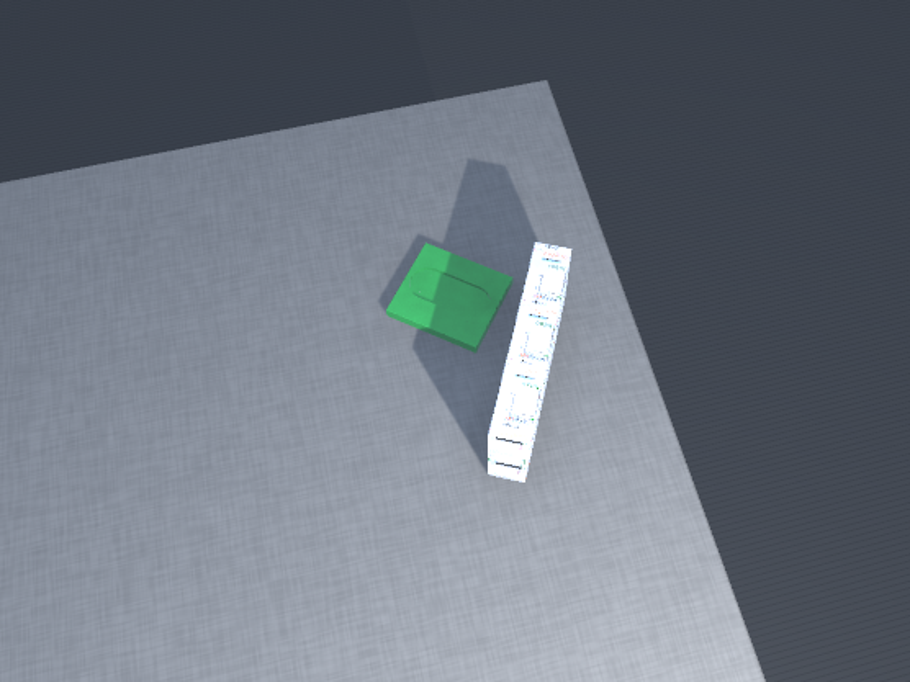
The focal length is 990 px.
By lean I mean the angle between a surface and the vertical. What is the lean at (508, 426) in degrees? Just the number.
90
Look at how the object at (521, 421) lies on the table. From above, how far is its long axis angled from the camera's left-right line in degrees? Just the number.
76
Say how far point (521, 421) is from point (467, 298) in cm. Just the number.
19.4
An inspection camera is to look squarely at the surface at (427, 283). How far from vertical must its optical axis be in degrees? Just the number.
0
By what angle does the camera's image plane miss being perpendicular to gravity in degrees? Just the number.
27
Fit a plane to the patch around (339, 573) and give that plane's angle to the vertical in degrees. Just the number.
90
